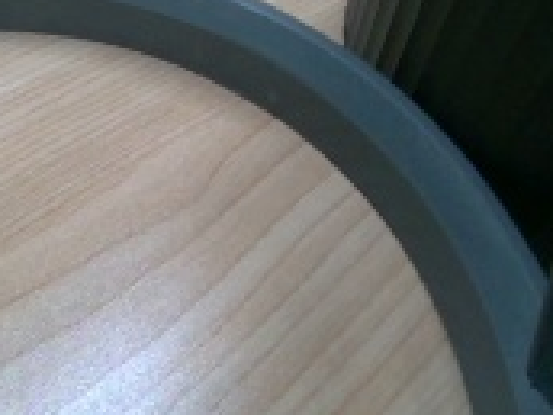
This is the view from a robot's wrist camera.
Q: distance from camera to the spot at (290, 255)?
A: 6.8 inches
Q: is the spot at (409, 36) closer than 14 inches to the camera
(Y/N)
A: Y
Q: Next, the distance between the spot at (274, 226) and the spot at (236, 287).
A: 0.8 inches
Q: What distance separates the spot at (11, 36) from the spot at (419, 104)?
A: 4.6 inches
